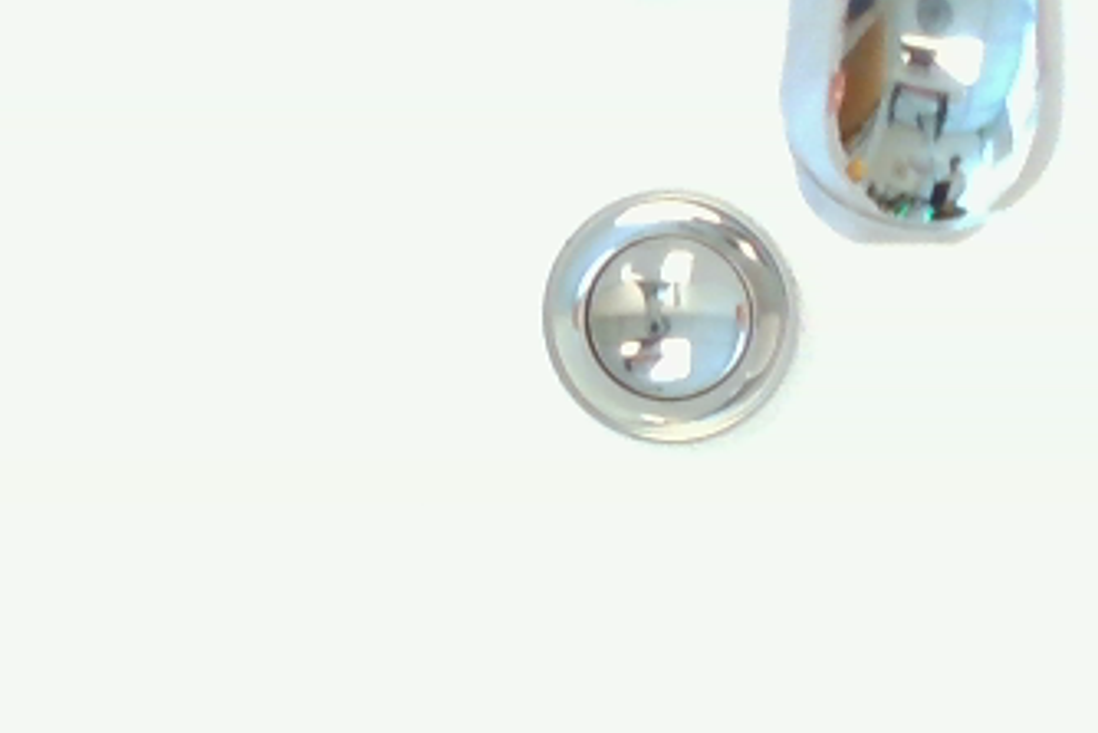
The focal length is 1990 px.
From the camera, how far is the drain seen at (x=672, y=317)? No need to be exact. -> roughly 48 cm
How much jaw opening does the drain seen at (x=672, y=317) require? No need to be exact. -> roughly 6 cm
